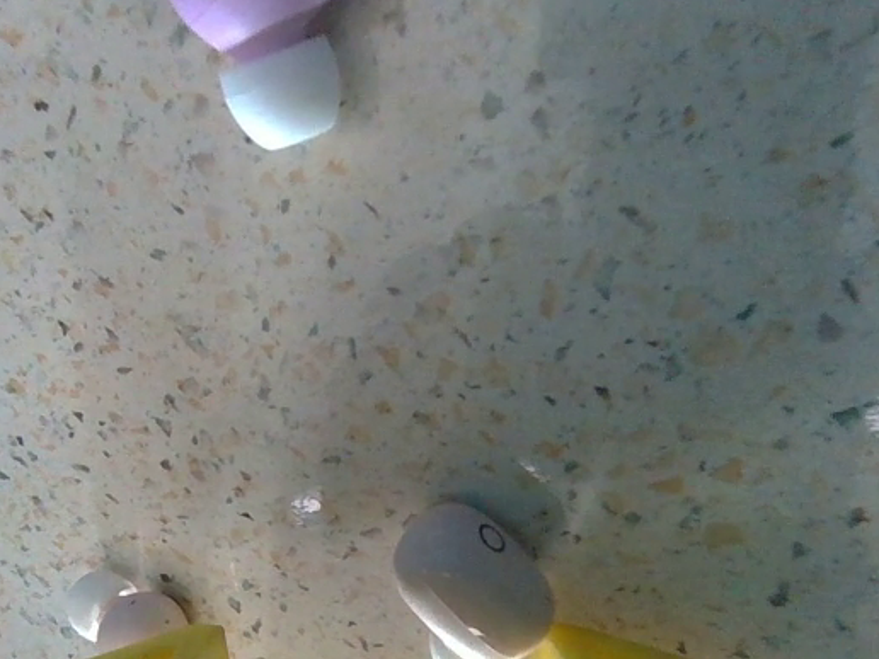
<question>If you extend the line from the white earbud seen at (472, 588) through the lilac-and-white earbud seen at (273, 63) beyond the lilac-and-white earbud seen at (273, 63), does it keep heading right or left horizontally?</question>
<answer>left</answer>
<question>If the lilac-and-white earbud seen at (273, 63) rolls and bumps the white earbud seen at (472, 588), does the white earbud seen at (472, 588) get pushed left or right as the camera sees it?</question>
<answer>right</answer>
